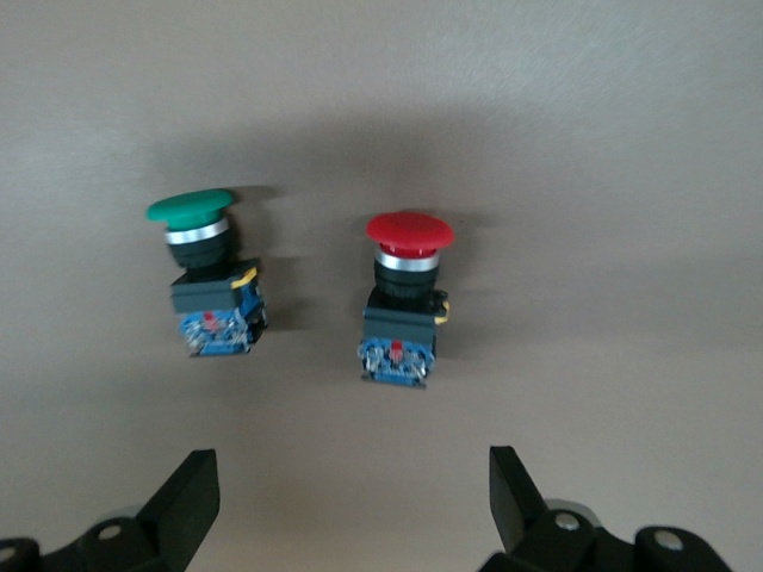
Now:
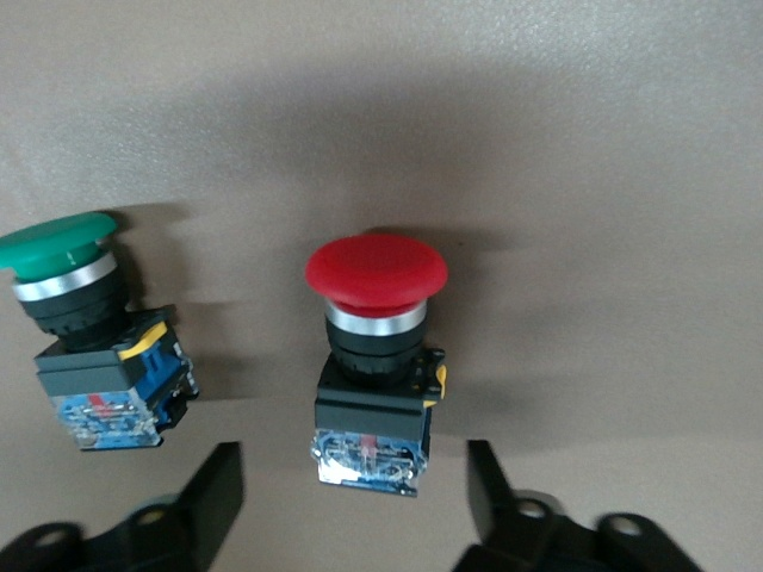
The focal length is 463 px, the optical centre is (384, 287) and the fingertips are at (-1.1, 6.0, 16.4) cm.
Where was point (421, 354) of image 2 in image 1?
[432, 294]
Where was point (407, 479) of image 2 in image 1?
[420, 375]
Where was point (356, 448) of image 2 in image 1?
[388, 352]
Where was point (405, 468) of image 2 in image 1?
[420, 366]
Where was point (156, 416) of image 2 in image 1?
[247, 332]
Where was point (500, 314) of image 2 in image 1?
[486, 270]
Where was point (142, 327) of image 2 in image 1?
[241, 269]
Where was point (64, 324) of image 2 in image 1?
[198, 261]
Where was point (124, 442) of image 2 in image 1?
[223, 350]
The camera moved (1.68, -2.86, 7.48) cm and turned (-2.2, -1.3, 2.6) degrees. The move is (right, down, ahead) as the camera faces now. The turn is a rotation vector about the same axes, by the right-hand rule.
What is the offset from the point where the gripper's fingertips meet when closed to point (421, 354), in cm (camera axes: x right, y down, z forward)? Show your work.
Same point in image 1: (432, 294)
Lens distortion: small
With the camera's turn undone = (432, 294) rotated by (2.2, 1.3, -2.6) degrees = (443, 274)
Disparity in y = 274 − 354 = -80 px
Pixels from centre = 274 − 287 = -13 px
Depth = (focal length × move down − pixels from centre × move ahead) ÷ disparity = (463 × (-2.86) − (-13) × 7.48) ÷ (-80) = (-1324.18 − (-97.24)) ÷ (-80) = -1226.94 ÷ (-80) = 15.3 cm
Right of the camera = (x − centre x) × depth ÷ focal length = (421 − 384) × 15.3 ÷ 463 = 1.2 cm
Down from the camera = (y − centre y) × depth ÷ focal length = (354 − 287) × 15.3 ÷ 463 = 2.2 cm
From the fingertips = (right, down, depth) − fingertips = (1.2, 2.2, 15.3) − (-1.1, 6.0, 16.4) = (2.3, -3.8, -1.1) cm
Between the fingers? no
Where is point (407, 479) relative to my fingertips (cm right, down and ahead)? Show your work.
Same point in image 1: (420, 375)
Lens distortion: small
With the camera's turn undone = (420, 375) rotated by (2.2, 1.3, -2.6) degrees = (434, 355)
Disparity in y = 355 − 479 = -124 px
Pixels from centre = 355 − 287 = 68 px
Depth = (focal length × move down − pixels from centre × move ahead) ÷ disparity = (463 × (-2.86) − 68 × 7.48) ÷ (-124) = (-1324.18 − 508.64) ÷ (-124) = -1832.82 ÷ (-124) = 14.8 cm
Right of the camera = (x − centre x) × depth ÷ focal length = (407 − 384) × 14.8 ÷ 463 = 0.7 cm
Down from the camera = (y − centre y) × depth ÷ focal length = (479 − 287) × 14.8 ÷ 463 = 6.1 cm
From the fingertips = (right, down, depth) − fingertips = (0.7, 6.1, 14.8) − (-1.1, 6.0, 16.4) = (1.8, 0.1, -1.6) cm
Between the fingers? yes
